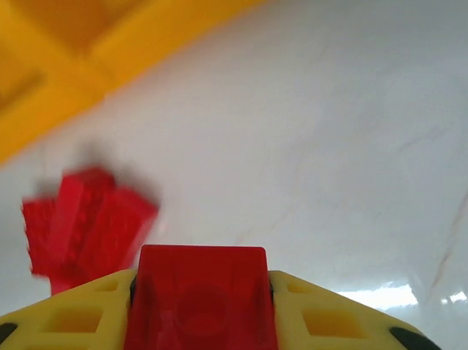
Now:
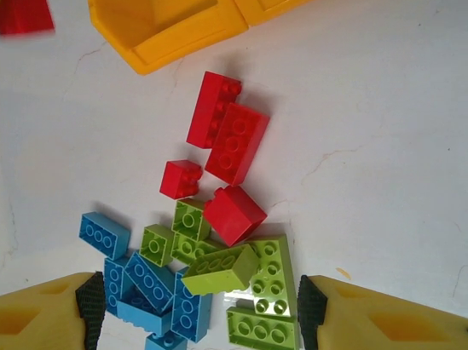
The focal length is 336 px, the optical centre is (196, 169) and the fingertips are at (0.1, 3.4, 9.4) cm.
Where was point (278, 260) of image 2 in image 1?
out of view
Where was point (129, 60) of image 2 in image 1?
out of view
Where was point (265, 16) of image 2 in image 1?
[119, 81]
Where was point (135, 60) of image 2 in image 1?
out of view
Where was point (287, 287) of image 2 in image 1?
out of view
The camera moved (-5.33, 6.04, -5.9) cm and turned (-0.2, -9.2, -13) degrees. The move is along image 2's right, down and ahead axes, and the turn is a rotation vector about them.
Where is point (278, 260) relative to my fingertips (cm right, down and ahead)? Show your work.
Same point in image 1: out of view, so can't triangulate
Depth by eye ≈ 27.1 cm
Right of the camera = (x - centre x) × depth / focal length = (278 - 196) × 27.1 / 336 = 6.6 cm
Down from the camera = (y - centre y) × depth / focal length = (260 - 169) × 27.1 / 336 = 7.3 cm
Offset = (right, down, depth) - fingertips = (6.6, 7.3, 27.1) - (0.1, 3.4, 9.4) = (6.5, 3.9, 17.7) cm
Is that point where the fingertips would close? no
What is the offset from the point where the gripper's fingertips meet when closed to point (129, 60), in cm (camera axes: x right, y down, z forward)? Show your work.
Same point in image 1: out of view, so can't triangulate
Depth by eye ≈ 31.4 cm
Right of the camera = (x - centre x) × depth / focal length = (129 - 196) × 31.4 / 336 = -6.3 cm
Down from the camera = (y - centre y) × depth / focal length = (60 - 169) × 31.4 / 336 = -10.2 cm
Offset = (right, down, depth) - fingertips = (-6.3, -10.2, 31.4) - (0.1, 3.4, 9.4) = (-6.4, -13.6, 22.0) cm
Is that point where the fingertips would close? no
